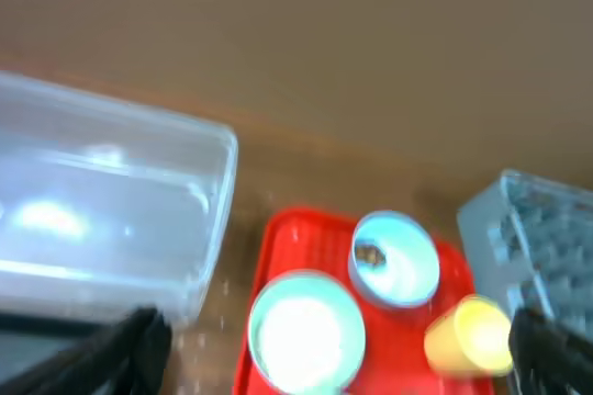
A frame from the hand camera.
### To bring the cup to the tub at (98, 241), is the motion to the right or to the left in the image?
A: left
B: right
A: left

### With respect to the cup, does the tub at (98, 241) appear down or up in the frame?
A: down
B: up
B: up

